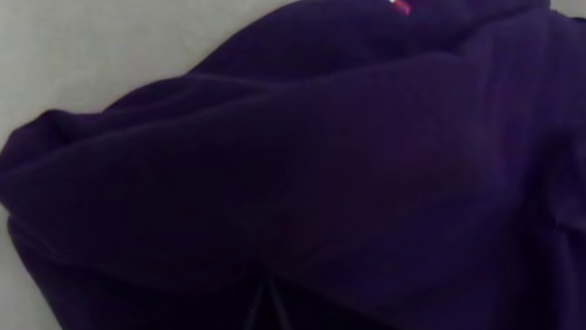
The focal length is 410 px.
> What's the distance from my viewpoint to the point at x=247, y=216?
Roughly 10.6cm
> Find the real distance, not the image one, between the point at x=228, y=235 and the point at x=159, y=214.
Roughly 1.9cm
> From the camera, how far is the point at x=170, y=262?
Roughly 9.8cm
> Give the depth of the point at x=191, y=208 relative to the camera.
Roughly 10.0cm
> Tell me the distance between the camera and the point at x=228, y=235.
Roughly 10.4cm
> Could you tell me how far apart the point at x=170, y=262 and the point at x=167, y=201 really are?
Roughly 1.6cm
